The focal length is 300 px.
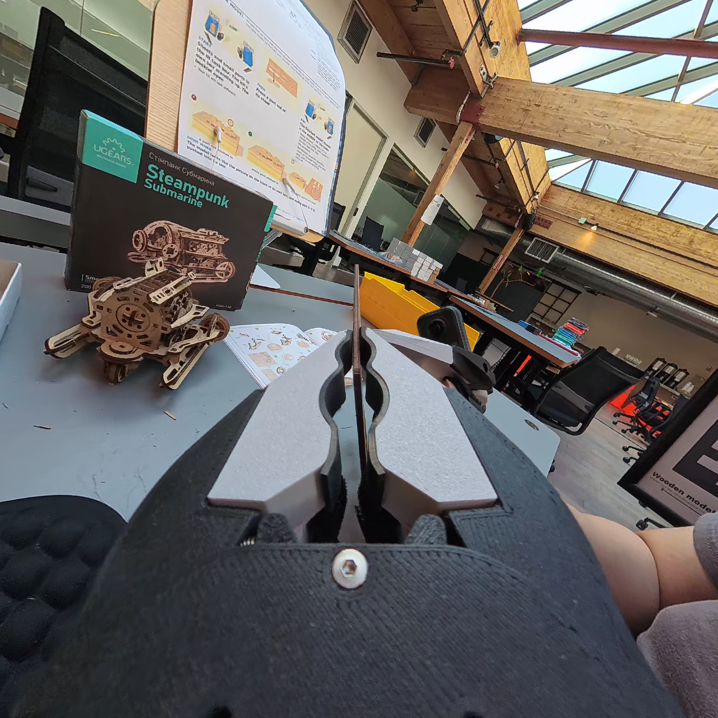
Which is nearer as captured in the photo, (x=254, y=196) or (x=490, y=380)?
(x=490, y=380)

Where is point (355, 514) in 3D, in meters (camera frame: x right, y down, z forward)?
(-0.003, 0.130, 0.252)

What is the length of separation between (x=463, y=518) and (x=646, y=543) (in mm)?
418

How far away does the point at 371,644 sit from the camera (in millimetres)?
42

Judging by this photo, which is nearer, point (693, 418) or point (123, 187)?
point (123, 187)

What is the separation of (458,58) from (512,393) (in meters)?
4.151

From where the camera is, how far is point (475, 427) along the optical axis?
0.267ft

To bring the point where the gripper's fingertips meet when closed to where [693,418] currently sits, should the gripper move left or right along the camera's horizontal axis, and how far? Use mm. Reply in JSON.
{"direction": "right", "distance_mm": 665}

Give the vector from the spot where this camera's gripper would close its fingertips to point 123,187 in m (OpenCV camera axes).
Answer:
(-0.234, -0.156, 0.147)

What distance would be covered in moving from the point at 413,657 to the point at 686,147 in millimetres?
5043

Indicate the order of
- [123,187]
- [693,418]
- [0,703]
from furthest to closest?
[693,418], [123,187], [0,703]

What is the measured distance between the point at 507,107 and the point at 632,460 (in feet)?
16.077

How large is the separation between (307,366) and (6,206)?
0.604 metres

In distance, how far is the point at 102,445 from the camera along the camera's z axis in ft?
0.668

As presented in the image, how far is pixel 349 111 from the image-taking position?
4484mm

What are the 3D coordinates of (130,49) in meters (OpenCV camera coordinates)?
(-2.291, -3.110, 3.023)

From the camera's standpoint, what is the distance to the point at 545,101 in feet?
12.473

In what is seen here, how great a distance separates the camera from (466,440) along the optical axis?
7.8 cm

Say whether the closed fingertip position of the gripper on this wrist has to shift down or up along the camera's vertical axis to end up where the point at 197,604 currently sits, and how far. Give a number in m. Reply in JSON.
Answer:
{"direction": "down", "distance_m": 0.052}

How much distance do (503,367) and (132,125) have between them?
2.729m

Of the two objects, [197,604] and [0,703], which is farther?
[0,703]

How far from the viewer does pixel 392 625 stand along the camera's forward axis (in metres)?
0.044

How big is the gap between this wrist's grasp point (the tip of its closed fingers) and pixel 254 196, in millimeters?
326

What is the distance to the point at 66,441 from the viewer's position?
7.67 inches

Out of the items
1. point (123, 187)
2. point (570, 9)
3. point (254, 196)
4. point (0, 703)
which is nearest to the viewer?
point (0, 703)

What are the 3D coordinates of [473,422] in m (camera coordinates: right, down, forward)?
(0.032, 0.017, 0.083)

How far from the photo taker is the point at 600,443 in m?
3.887
